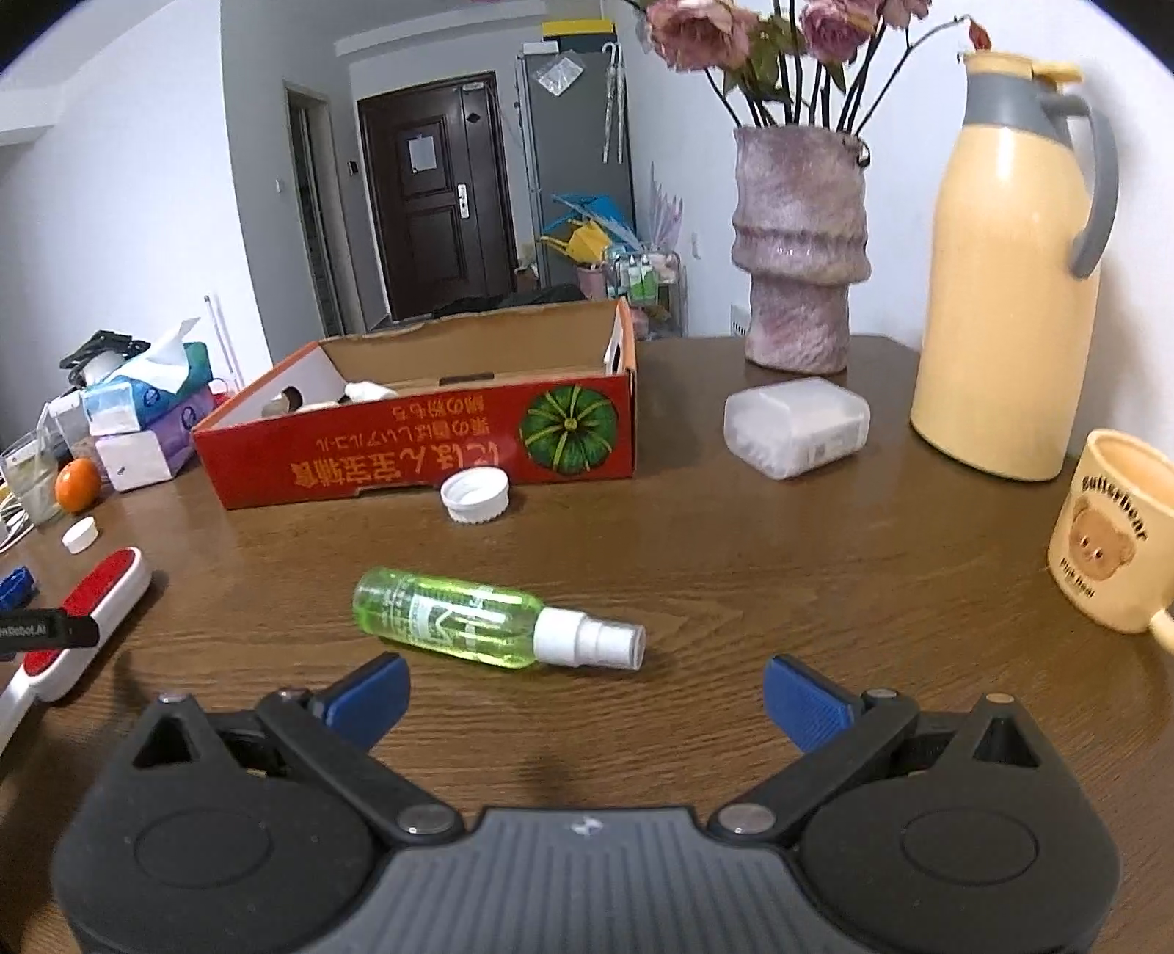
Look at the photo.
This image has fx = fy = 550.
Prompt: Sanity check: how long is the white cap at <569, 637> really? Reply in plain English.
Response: I make the white cap at <569, 637> about 43 mm.

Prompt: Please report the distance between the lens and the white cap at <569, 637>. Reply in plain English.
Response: It's roughly 210 mm from the lens.

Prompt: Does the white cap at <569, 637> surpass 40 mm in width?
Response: no

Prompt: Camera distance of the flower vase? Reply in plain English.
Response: The flower vase sits about 402 mm away.

